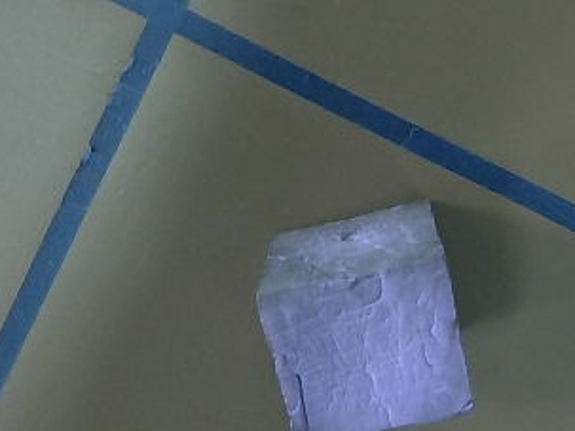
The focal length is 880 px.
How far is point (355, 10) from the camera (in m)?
0.318
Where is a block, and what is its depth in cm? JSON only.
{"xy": [355, 304], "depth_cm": 28.3}
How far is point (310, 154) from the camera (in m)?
0.330
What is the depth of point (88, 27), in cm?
31.3
